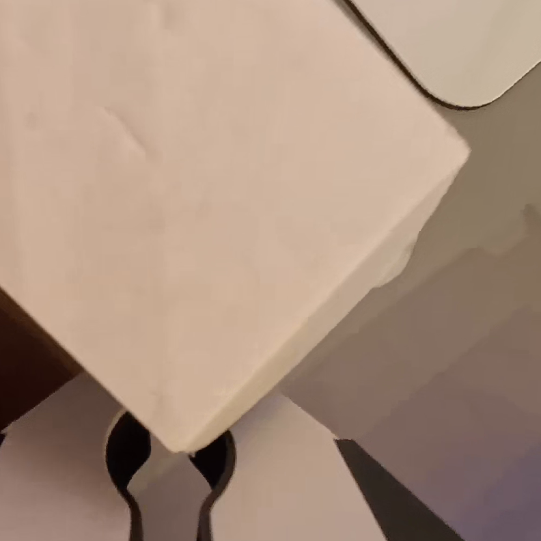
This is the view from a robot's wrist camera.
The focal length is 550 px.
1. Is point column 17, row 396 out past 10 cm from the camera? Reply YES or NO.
YES
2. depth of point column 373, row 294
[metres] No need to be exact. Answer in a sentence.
The range from the camera to point column 373, row 294 is 0.25 m.
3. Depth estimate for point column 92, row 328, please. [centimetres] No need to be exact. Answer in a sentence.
Point column 92, row 328 sits 6 cm from the camera.
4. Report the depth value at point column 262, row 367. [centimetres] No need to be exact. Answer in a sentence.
The distance from the camera to point column 262, row 367 is 7 cm.
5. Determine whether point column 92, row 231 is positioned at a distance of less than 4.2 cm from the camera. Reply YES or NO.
NO
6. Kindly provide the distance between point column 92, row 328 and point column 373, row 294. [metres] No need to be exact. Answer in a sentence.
Measured in 3D, the distance from point column 92, row 328 to point column 373, row 294 is 0.19 m.
